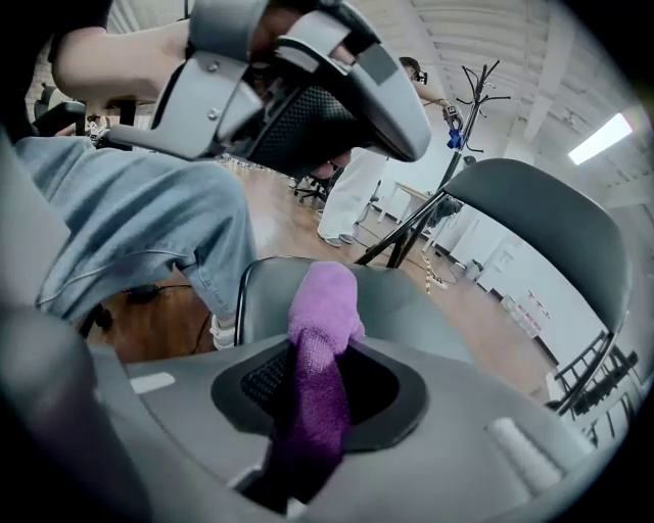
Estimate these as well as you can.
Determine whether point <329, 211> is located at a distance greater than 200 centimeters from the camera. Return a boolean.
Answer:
false
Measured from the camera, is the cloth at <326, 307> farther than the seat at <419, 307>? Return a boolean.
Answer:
false
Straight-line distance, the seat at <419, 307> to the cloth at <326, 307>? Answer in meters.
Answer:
0.251 meters
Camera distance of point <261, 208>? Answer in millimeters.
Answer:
1452 millimeters
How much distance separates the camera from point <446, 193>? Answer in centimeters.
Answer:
28.0 centimeters
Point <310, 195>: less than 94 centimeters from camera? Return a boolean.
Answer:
false
